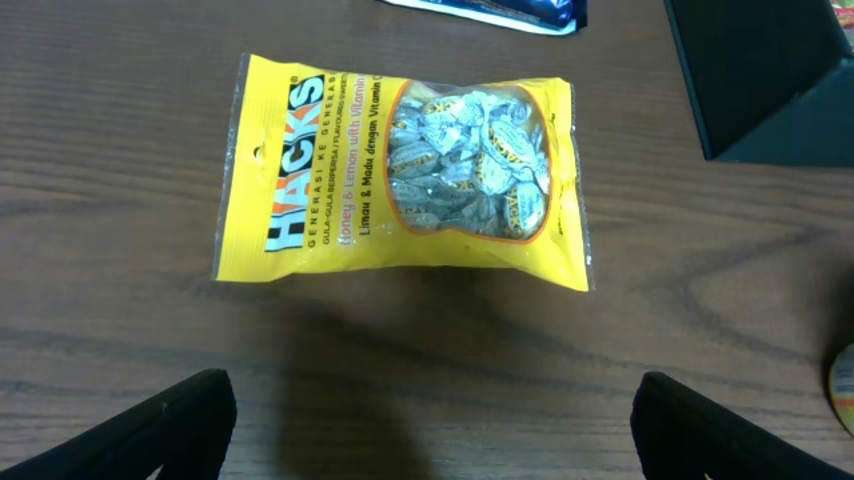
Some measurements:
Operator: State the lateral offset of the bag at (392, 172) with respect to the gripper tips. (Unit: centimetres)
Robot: Left: 1.5 cm.
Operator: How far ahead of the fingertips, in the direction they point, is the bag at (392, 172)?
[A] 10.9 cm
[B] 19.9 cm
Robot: [A]
